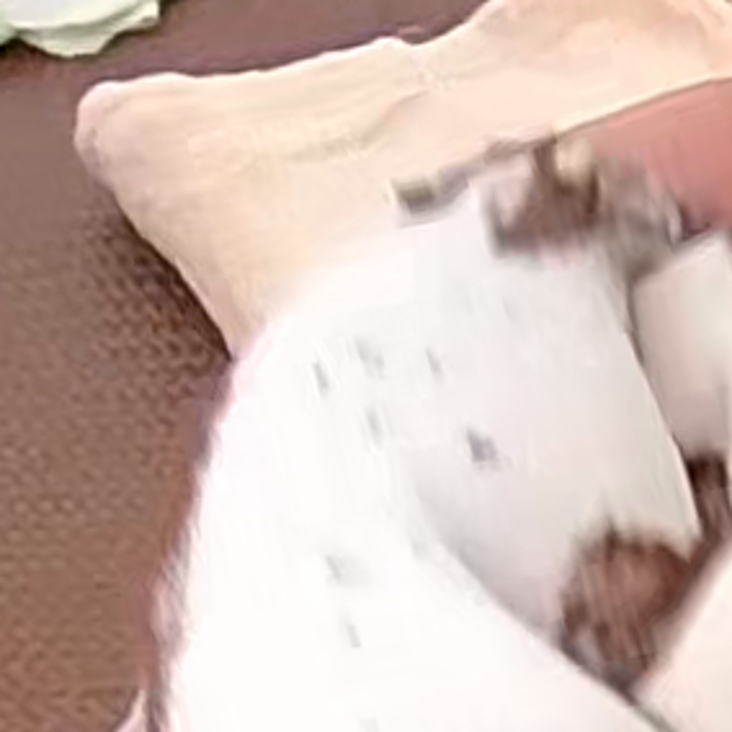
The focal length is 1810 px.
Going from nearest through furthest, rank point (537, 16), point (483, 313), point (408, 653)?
point (408, 653), point (483, 313), point (537, 16)

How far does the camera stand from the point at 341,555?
14.4 cm

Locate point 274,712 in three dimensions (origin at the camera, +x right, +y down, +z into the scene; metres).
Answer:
(-0.007, 0.027, 0.139)

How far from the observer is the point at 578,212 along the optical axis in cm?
17.1

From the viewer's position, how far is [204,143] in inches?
19.16

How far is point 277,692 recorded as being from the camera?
139mm

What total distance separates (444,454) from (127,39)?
52.1cm

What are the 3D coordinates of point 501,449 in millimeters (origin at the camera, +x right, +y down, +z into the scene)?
(11, 7, 152)

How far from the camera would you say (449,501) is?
0.148 m

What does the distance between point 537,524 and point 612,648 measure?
12mm

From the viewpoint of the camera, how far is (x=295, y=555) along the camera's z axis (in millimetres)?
147

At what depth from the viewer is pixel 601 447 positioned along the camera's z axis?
0.506 ft

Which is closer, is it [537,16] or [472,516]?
[472,516]

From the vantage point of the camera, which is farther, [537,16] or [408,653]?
[537,16]

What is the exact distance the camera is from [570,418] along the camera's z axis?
15.5 cm

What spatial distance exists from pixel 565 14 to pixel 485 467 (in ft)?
1.349

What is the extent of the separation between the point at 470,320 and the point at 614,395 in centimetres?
1.4

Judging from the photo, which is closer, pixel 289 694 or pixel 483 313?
pixel 289 694

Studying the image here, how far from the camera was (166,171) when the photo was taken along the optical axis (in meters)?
0.486

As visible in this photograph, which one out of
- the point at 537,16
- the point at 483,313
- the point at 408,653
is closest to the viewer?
the point at 408,653

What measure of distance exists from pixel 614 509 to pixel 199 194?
12.85 inches

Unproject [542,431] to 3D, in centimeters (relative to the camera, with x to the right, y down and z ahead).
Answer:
(1.5, 0.6, 15.4)
